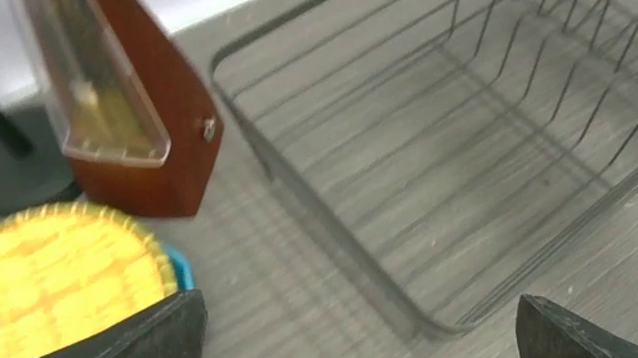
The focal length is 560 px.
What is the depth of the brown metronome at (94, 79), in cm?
36.3
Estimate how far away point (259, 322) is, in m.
0.40
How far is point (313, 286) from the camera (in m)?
0.42
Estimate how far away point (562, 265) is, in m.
0.42
